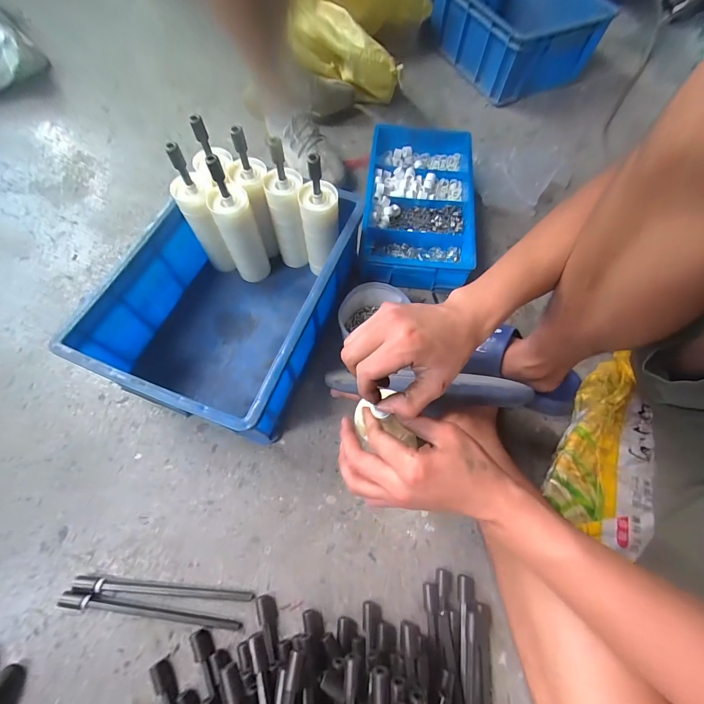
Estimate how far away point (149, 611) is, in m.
0.433
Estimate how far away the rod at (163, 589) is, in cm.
45.3
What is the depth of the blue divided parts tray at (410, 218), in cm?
67.7
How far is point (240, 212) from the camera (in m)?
0.530
